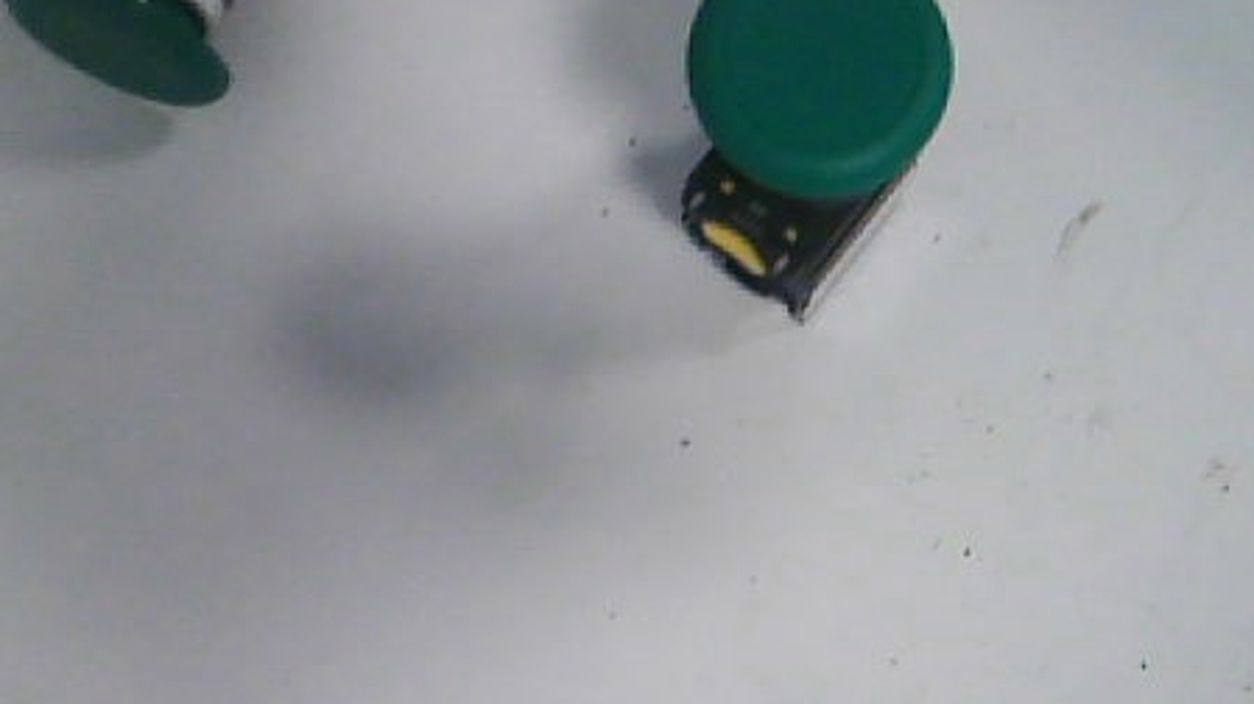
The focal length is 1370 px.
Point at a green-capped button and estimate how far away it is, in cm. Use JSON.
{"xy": [822, 62], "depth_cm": 20.2}
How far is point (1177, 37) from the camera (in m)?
0.280
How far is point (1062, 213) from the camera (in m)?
0.278
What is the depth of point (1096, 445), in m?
0.276
